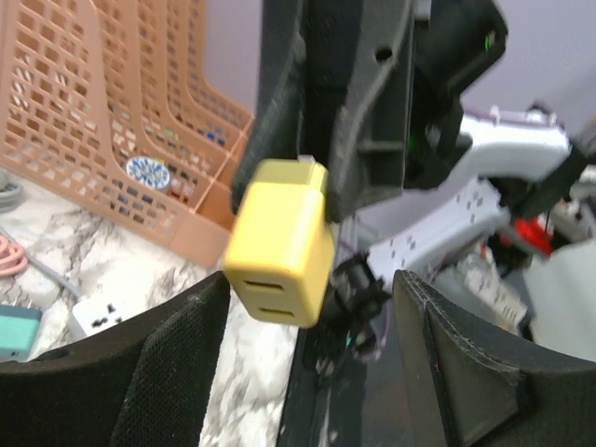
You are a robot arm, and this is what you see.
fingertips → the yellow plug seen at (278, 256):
0.04 meters
